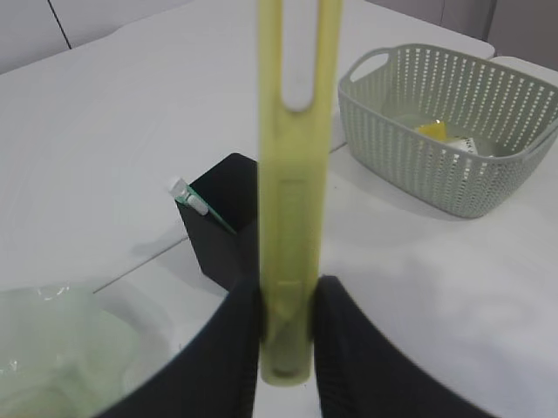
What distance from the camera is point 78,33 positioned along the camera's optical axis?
2.786 ft

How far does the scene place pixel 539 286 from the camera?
375 millimetres

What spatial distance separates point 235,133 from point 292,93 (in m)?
0.509

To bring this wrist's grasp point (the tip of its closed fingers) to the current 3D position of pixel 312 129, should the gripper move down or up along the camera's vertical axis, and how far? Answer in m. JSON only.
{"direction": "up", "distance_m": 0.045}

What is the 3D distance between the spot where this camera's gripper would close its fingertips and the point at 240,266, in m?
0.229

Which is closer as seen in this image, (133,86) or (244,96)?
(244,96)

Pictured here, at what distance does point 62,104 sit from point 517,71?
0.636m

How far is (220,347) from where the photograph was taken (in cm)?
8.2

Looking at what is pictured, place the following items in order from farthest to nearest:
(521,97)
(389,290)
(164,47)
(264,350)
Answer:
(164,47) > (521,97) > (389,290) > (264,350)

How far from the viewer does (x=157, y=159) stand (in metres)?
0.560

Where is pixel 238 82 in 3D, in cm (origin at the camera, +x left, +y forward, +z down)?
(6.5, 68.0, -18.0)

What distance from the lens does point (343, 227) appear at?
44.6 centimetres

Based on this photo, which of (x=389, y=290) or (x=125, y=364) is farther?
(x=389, y=290)

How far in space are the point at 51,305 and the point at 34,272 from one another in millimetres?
110

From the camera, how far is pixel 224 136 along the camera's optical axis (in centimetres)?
58.2

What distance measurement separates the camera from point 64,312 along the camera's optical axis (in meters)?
0.354

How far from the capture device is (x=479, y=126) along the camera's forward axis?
1.678ft

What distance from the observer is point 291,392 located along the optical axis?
33.4 cm

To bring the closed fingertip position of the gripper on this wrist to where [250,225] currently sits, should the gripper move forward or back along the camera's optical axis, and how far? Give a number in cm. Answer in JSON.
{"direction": "forward", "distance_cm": 20.2}

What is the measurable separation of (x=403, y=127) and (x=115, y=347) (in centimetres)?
30.6

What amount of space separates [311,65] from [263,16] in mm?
12

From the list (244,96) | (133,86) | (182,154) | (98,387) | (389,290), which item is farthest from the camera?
(133,86)

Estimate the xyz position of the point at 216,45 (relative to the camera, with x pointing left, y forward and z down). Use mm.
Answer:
(114, 779, -271)

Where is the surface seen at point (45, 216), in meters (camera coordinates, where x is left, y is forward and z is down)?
(0.273, 0.505, 0.024)

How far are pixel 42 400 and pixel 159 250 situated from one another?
16.2 cm

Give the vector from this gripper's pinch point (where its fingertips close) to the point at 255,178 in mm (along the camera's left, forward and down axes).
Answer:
(23, 259, -46)

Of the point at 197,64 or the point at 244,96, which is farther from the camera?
the point at 197,64
